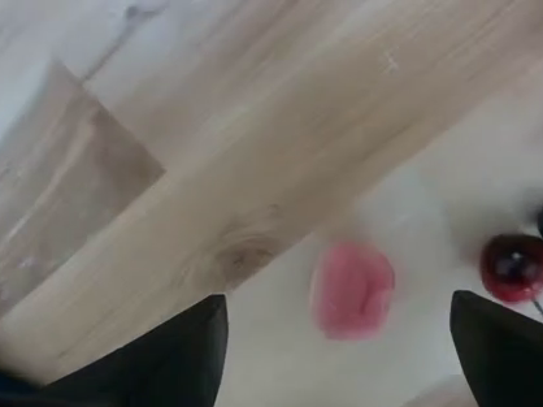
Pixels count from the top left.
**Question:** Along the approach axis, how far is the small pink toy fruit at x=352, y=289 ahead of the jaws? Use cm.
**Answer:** 2.6

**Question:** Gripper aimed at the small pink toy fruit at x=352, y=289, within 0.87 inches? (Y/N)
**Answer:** Y

